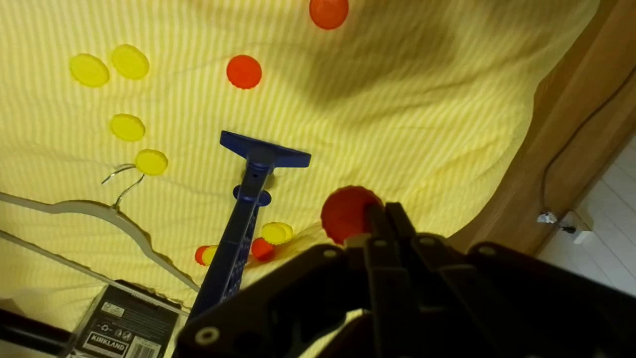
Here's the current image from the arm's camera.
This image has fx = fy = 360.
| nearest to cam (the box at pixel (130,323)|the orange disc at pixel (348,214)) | The orange disc. |
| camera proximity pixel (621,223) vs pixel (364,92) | Pixel (364,92). |
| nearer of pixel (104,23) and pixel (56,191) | Pixel (104,23). |
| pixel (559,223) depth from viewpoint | 1566 millimetres. |
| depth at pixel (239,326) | 88 millimetres. |
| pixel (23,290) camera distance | 535 millimetres. |
